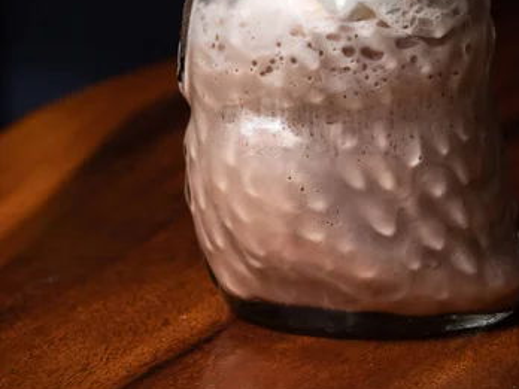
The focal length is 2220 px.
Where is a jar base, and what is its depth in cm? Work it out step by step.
Pixel: (358, 322)
Opposite edges: (233, 310), (501, 322)
Apparent span = √((501 - 233)² + (322 - 310)²) = 268 px
Physical span ≈ 7.4 cm
Depth = focal length · physical span / apparent span = 2220 · 7.4 / 268 = 61.3 cm
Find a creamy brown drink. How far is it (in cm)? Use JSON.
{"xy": [351, 43], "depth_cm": 59.7}
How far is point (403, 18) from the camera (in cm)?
60.0
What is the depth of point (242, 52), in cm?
61.1
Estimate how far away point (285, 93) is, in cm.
60.5
